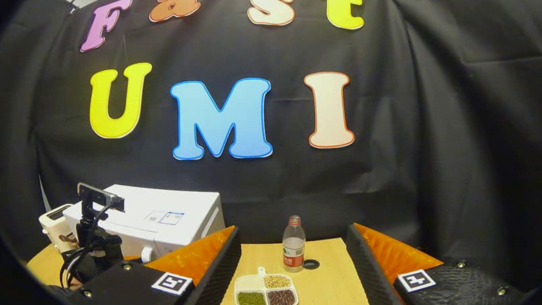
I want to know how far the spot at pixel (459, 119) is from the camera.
46.8 cm
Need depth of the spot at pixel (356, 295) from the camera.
39.3 cm
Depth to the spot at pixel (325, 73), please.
69.0 cm
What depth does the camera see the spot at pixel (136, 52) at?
60.9 cm
